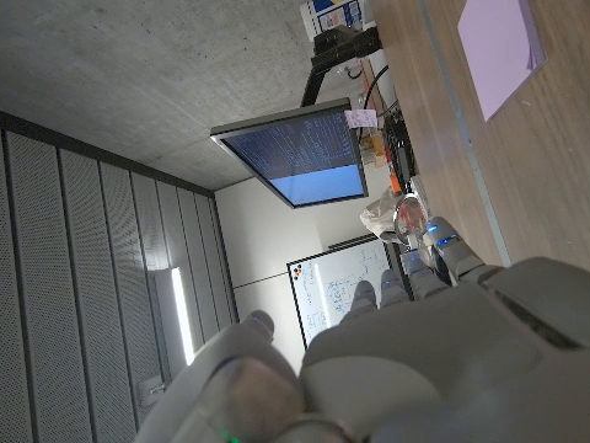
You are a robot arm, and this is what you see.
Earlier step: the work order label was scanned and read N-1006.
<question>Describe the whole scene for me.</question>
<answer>A grey robotic hand reaches along a wooden desk in a room with concrete and grey panelled surfaces, and the view is turned on its side. A monitor on an arm shows a dark screen of text, with cables and small items on the desk near it. A whiteboard with writing is on the far wall, and a pad of pinkish-purple paper lies on the desk.</answer>
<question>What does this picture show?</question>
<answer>It shows a sideways view of a grey robotic hand at a desk in an office-like room with a monitor and a whiteboard.</answer>
<question>Estimate the true distance between the point at (167, 263) and the point at (150, 324).</question>
<answer>Around 0.39 metres, point to point.</answer>
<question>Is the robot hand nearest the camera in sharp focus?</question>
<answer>No, it's somewhat blurry.</answer>
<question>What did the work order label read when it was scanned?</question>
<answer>The work order label read N-1006.</answer>
<question>Of the two, the point at (316, 224) and the point at (55, 230), which is closest to the camera?</question>
<answer>Pretty sure it's the point at (55, 230).</answer>
<question>Please tell me the depth of the purple sticky note at pixel (503, 38) as seen from the camera.</question>
<answer>0.16 metres or so.</answer>
<question>Distance between the point at (55, 230) and the purple sticky note at pixel (503, 38) please</question>
<answer>It's about 1.81 metres.</answer>
